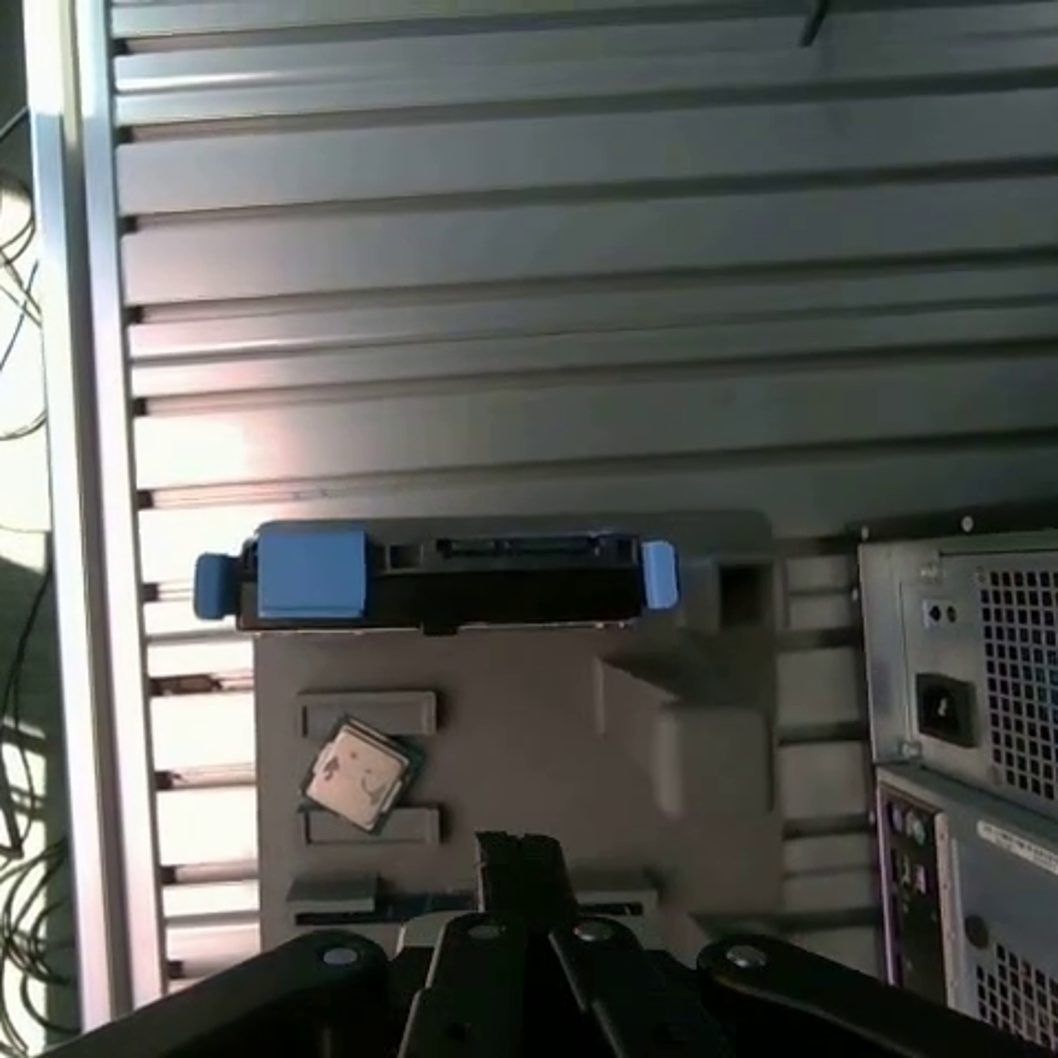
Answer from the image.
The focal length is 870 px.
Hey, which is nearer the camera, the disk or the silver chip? The disk
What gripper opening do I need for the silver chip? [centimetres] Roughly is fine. 4cm
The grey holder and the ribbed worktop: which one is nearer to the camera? The grey holder
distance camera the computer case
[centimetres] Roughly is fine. 28cm
